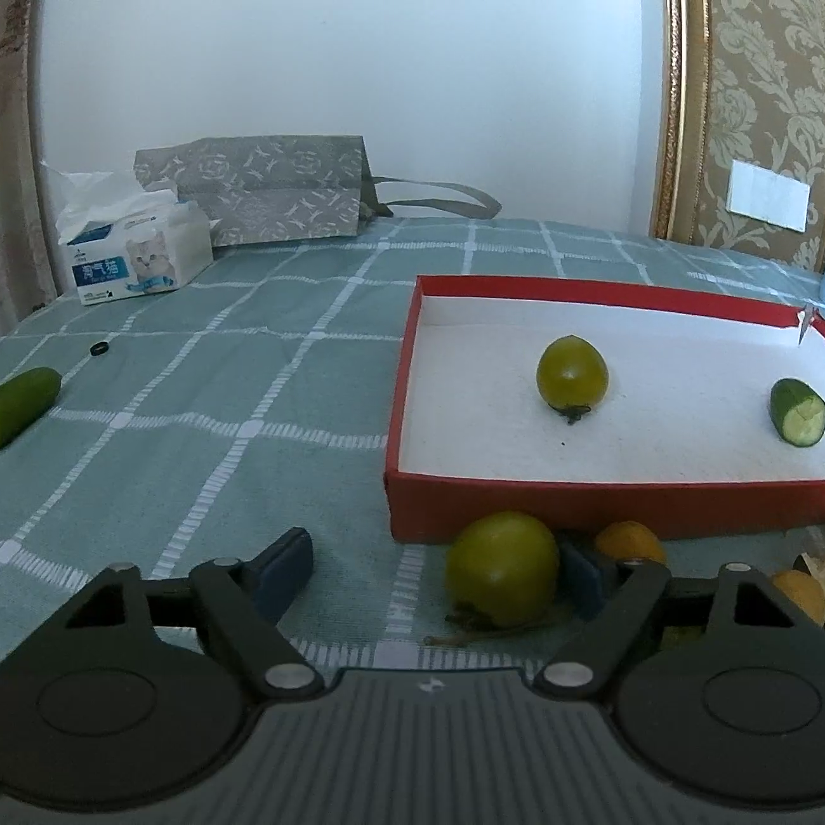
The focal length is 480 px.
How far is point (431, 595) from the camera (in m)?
0.147
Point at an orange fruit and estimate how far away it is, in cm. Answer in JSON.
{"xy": [629, 540], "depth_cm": 13.9}
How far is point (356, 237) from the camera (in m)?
0.495
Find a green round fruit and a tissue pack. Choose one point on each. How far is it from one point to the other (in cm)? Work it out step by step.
Green round fruit: at (572, 378), depth ≈ 21.2 cm
Tissue pack: at (137, 254), depth ≈ 36.2 cm
Gap across the image ≈ 36.4 cm
Depth gap = 36.2 − 21.2 = 15.0 cm
Total distance = √(gap across the image² + depth gap²) = √(36.4² + 15.0²) = 39.4 cm
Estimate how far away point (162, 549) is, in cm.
15.8
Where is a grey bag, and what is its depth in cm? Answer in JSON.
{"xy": [257, 191], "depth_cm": 46.1}
